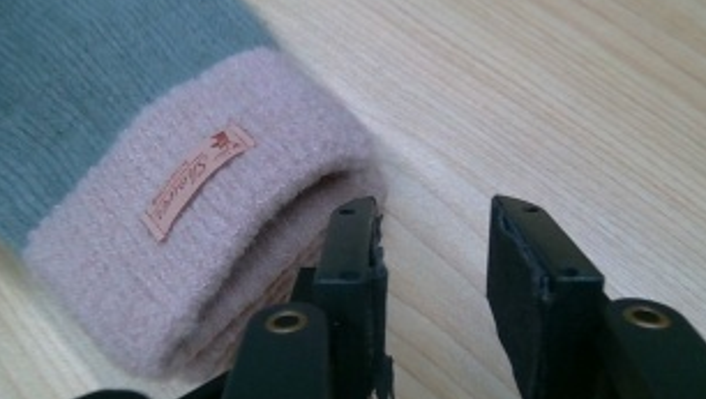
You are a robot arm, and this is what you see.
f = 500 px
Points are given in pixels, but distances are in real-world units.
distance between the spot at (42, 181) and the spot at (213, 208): 2.6 inches
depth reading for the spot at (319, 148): 4.7 inches
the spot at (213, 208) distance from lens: 4.5 inches
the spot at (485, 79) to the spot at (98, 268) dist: 5.1 inches
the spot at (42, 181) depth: 5.8 inches
